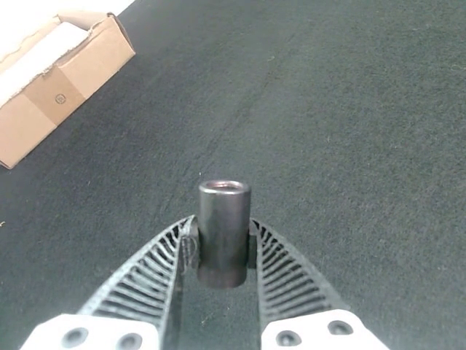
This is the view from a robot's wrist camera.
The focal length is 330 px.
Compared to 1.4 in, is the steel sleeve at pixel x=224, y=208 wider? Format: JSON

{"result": false}

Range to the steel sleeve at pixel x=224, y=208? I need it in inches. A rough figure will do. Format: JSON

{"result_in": 5}

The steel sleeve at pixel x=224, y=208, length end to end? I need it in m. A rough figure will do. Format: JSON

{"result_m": 0.04}

